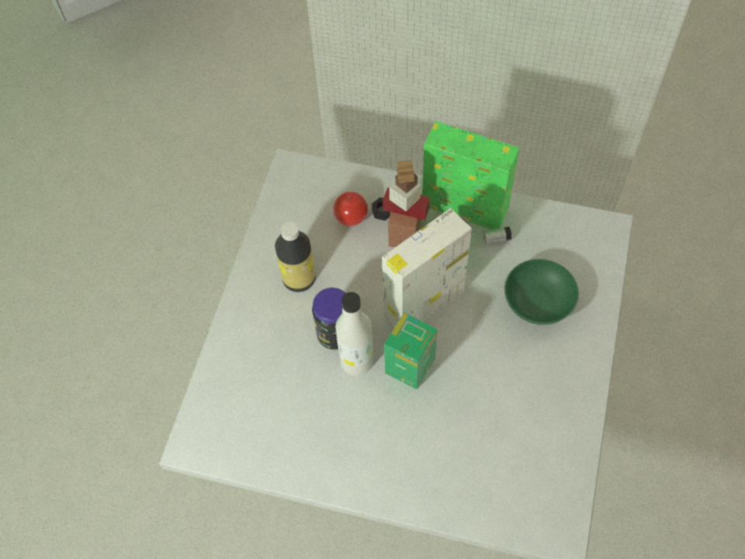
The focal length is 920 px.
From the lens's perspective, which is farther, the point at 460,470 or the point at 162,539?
the point at 162,539

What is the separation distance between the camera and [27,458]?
240.1 cm

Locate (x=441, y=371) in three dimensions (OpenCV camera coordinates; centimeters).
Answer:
(12.4, 16.4, 164.8)

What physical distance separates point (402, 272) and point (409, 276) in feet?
0.053

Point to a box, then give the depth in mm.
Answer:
(469,175), 1671 mm

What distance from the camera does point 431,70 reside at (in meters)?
2.021

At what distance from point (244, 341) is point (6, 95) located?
5.836 feet

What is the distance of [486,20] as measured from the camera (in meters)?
1.856

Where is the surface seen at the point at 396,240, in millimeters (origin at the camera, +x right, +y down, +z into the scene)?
(45, -74, 1753)

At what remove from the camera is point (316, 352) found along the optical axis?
1673 millimetres

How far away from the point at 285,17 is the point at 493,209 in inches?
66.49

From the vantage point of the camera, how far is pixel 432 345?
158.3 centimetres

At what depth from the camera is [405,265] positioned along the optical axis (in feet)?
4.931

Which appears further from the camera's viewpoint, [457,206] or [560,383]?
[457,206]

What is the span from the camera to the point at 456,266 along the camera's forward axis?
1.613 meters

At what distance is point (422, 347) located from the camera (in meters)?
1.538

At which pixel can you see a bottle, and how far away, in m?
(355, 336), 1.520 m

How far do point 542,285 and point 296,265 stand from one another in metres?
0.461

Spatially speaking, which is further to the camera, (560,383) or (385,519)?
(560,383)
